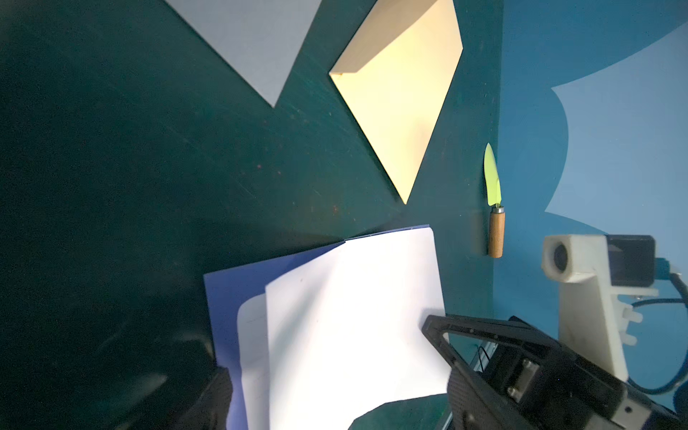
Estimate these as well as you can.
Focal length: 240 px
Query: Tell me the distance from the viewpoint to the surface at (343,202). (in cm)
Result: Around 14.8 cm
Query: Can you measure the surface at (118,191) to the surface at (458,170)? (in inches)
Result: Around 12.4 in
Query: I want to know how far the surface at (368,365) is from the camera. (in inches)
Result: Around 6.9 in
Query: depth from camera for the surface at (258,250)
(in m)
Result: Around 0.110 m
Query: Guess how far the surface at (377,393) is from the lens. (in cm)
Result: Around 18.3 cm
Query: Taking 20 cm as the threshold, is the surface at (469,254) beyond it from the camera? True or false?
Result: True
